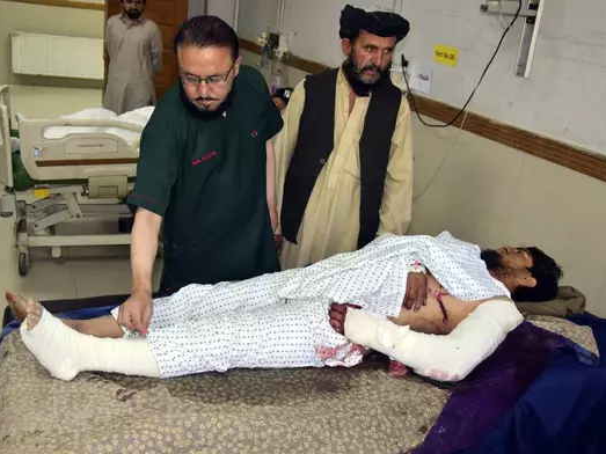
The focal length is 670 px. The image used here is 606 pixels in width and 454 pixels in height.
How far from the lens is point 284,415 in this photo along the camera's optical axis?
1525 mm

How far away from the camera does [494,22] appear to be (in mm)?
2638

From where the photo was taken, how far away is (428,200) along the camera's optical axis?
10.1ft

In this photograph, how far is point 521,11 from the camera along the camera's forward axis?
2469 millimetres

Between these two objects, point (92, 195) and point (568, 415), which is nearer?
point (568, 415)

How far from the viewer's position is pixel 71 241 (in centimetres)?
341

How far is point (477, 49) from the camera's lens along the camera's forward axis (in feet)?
8.99

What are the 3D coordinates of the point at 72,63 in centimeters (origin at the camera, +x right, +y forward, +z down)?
(-286, 832, -204)

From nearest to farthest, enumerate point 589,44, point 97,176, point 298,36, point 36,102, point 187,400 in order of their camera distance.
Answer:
point 187,400 < point 589,44 < point 97,176 < point 298,36 < point 36,102

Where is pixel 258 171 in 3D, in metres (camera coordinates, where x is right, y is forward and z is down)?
(-0.13, 2.03, -0.17)

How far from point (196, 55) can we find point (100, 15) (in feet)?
25.0

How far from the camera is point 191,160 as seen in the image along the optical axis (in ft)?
6.03

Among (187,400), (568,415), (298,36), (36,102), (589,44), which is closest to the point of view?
(187,400)

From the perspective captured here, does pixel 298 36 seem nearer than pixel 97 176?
No

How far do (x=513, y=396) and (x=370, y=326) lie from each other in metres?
0.41

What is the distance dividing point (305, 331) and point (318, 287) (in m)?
0.18

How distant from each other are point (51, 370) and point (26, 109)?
243 inches

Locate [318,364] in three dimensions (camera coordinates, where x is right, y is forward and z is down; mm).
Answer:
(40, 1798, 367)

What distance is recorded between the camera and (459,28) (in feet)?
9.33

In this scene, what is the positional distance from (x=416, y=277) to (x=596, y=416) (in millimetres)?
635

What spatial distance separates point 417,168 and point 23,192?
1.90m

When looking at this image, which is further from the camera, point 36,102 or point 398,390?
point 36,102

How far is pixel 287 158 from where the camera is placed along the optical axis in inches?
97.4
